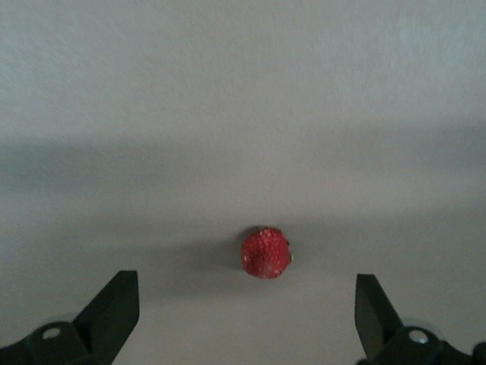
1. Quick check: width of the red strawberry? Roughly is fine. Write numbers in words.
Three centimetres
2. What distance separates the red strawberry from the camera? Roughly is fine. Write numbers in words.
Twenty-one centimetres
